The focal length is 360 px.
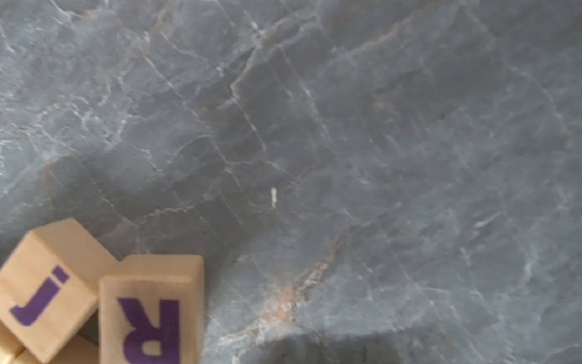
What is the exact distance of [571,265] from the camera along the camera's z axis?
0.488ft

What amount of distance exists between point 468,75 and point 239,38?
0.254 feet

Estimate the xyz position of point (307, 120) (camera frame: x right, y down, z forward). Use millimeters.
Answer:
(4, -20, 135)

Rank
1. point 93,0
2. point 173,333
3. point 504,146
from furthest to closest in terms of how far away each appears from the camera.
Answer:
point 504,146 → point 93,0 → point 173,333

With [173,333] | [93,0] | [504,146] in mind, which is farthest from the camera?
[504,146]

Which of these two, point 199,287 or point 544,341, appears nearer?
point 199,287

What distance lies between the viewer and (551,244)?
0.485ft

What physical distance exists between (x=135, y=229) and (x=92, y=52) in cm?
6.5

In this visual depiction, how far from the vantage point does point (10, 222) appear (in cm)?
12.0

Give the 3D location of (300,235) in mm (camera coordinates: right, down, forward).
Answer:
(2, 18, 136)

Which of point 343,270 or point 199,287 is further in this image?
point 343,270

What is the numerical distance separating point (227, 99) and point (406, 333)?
0.098m

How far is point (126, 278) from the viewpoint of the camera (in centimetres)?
10.0

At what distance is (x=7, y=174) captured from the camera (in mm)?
119

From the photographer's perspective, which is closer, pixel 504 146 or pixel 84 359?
pixel 84 359

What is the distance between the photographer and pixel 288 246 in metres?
0.136

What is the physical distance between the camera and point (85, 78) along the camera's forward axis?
0.403 ft

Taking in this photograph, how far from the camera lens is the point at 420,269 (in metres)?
0.142

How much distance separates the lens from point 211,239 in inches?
5.18

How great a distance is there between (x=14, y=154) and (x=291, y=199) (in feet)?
0.355

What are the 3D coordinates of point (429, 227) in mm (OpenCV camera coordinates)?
(44, 14, 142)

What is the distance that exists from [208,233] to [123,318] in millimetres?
42
